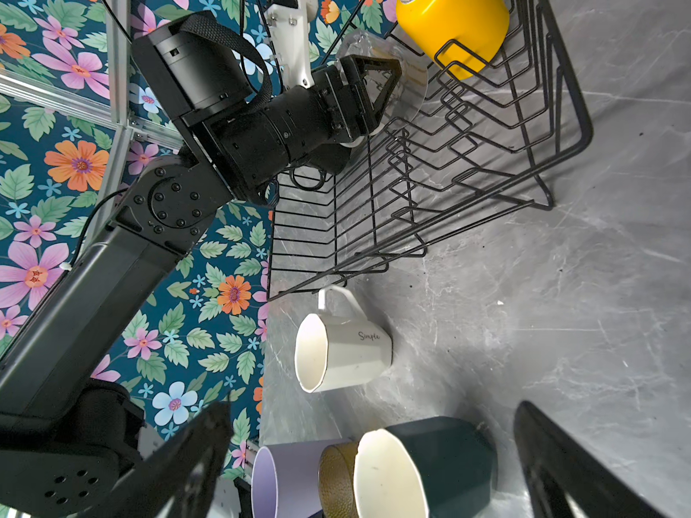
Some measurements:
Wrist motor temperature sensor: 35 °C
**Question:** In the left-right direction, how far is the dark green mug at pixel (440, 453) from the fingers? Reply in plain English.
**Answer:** I'd say 0.058 meters to the right.

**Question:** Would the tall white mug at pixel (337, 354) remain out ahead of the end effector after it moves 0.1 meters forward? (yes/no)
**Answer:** yes

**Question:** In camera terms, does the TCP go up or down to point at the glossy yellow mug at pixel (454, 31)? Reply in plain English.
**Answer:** Up in the wrist-cam view.

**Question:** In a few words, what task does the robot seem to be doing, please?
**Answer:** Placing cups in a dish rack

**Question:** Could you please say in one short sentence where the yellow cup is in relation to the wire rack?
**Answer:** The yellow cup is in the wire rack.

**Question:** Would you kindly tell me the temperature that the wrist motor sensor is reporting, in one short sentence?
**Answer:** The wrist motor sensor reports 35 °C.

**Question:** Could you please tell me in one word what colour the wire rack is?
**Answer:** Black

